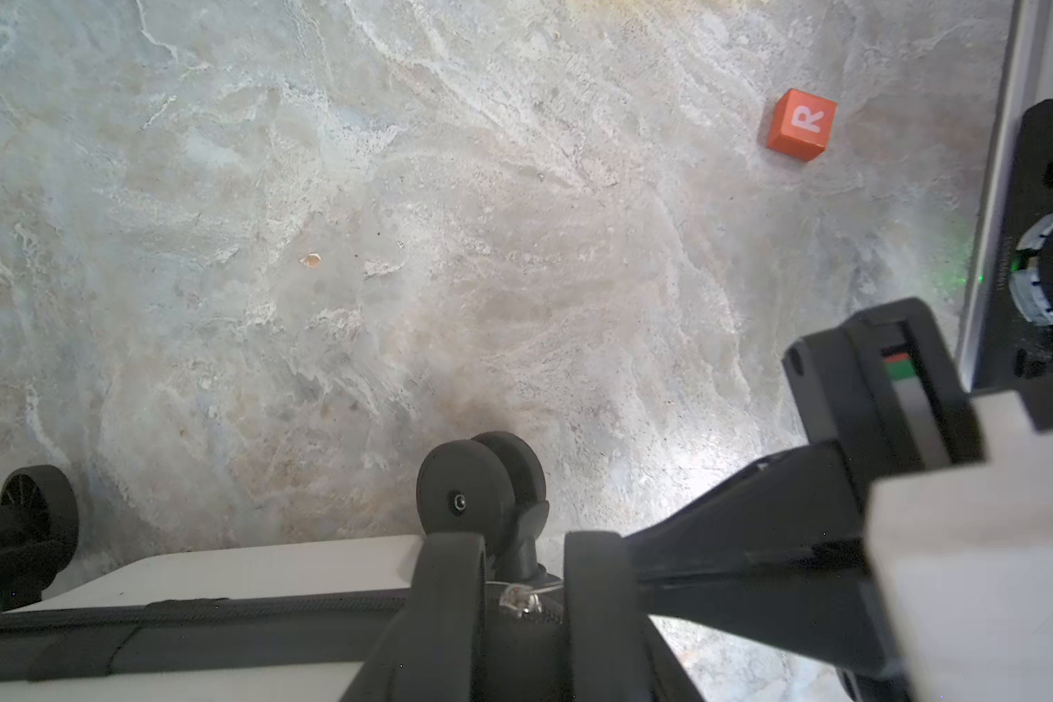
Would you say the orange block near 803,112 is wider than 8 cm? (Y/N)
N
What's the range from the camera to the black wheel near 38,490?
roughly 24.2 cm
distance the black wheel near 38,490 and the orange block near 803,112
roughly 47.0 cm
what is distance of the orange block near 803,112 to the camera
roughly 28.0 cm
